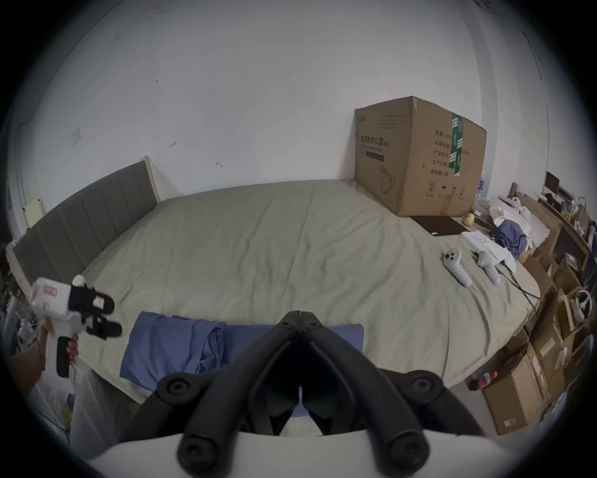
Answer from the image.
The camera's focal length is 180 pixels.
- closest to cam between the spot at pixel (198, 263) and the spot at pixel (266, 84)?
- the spot at pixel (198, 263)
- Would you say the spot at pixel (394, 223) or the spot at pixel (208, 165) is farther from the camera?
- the spot at pixel (208, 165)
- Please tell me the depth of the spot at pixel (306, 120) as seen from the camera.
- 0.951 metres
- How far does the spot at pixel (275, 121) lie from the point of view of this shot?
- 0.941 metres
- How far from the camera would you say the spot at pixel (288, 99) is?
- 0.866 metres
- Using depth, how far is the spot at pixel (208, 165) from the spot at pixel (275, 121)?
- 0.534 metres
